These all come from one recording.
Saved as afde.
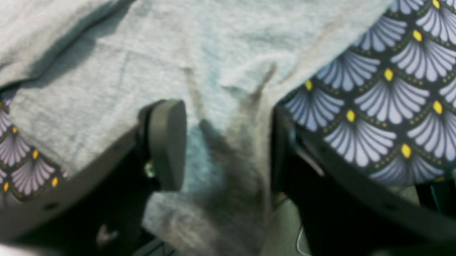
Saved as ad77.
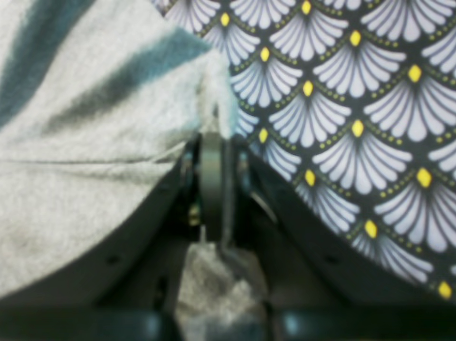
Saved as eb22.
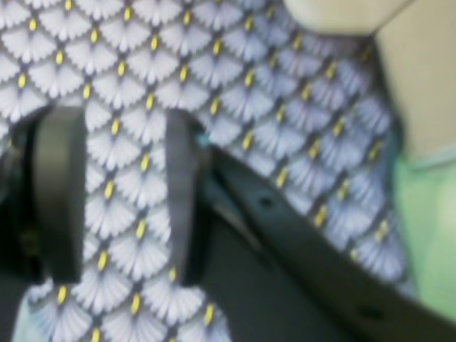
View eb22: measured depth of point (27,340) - 19.3 cm
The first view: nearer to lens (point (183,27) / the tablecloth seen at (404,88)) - The tablecloth seen at (404,88)
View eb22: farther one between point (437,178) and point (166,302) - Point (437,178)
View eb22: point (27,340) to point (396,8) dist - 30.1 cm
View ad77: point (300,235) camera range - 6.5 cm
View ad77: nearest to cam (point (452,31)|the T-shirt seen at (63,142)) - Point (452,31)
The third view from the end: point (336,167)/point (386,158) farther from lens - Point (386,158)
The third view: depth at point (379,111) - 29.7 cm
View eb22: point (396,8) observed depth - 30.8 cm
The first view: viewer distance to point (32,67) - 14.1 cm
